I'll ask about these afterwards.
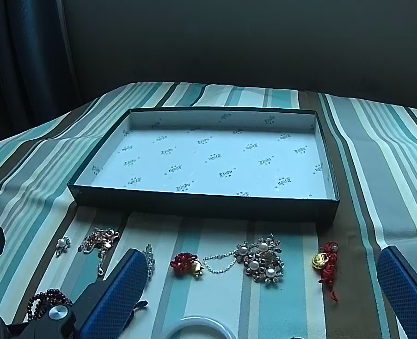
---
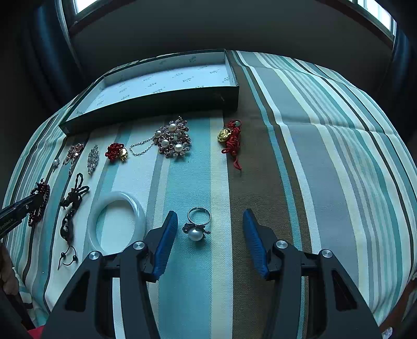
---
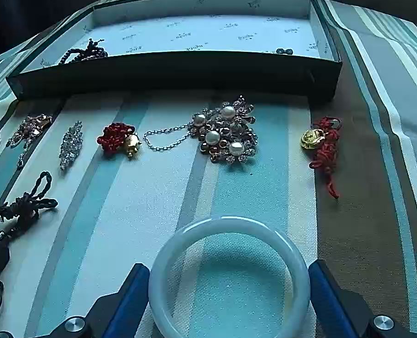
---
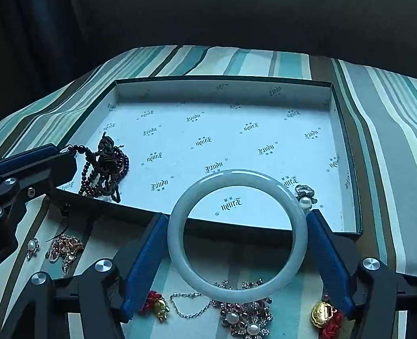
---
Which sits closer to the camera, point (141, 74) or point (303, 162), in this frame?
Point (303, 162).
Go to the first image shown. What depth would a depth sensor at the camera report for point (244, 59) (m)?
0.848 m.
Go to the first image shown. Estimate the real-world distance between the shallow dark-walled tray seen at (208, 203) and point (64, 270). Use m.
0.186 m.
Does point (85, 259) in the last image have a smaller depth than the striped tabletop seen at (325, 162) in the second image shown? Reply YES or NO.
NO.
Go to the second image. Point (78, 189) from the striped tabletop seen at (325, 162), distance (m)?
0.287 m.
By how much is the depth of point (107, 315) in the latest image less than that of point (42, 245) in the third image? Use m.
0.092 m.
